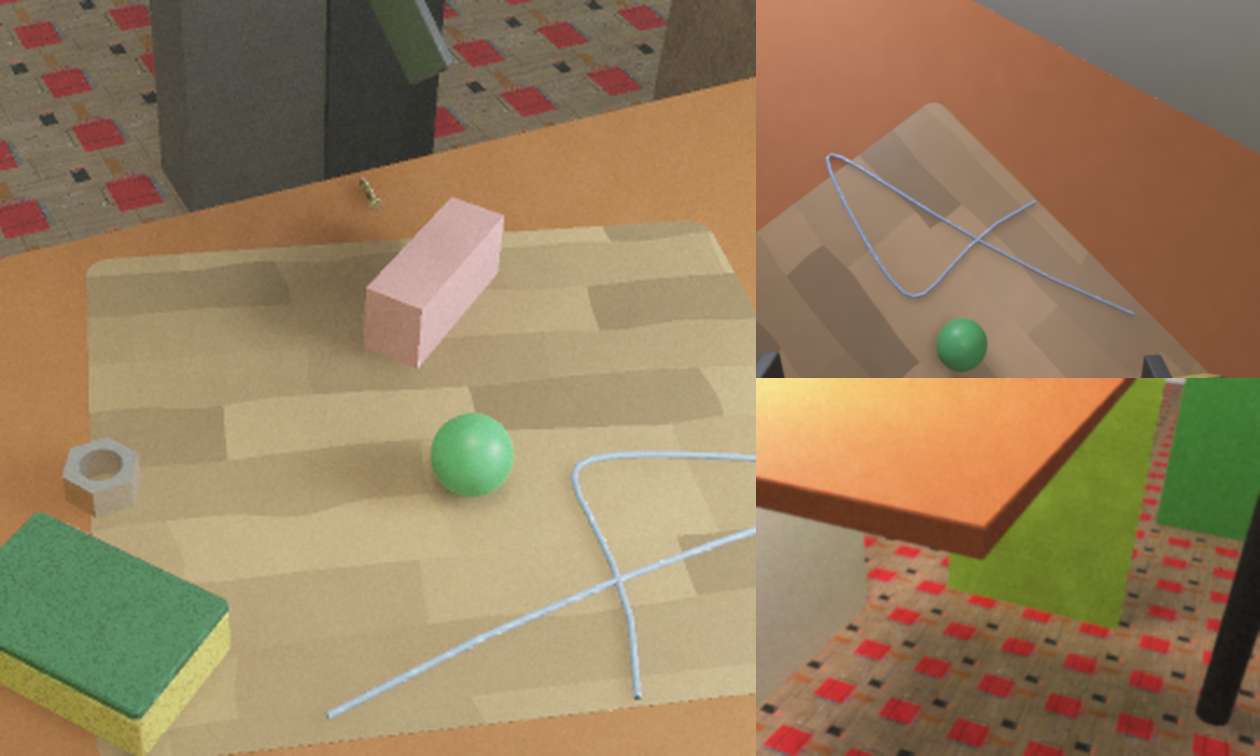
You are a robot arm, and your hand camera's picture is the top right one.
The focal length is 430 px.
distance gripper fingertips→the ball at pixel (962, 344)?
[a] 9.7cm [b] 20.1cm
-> b
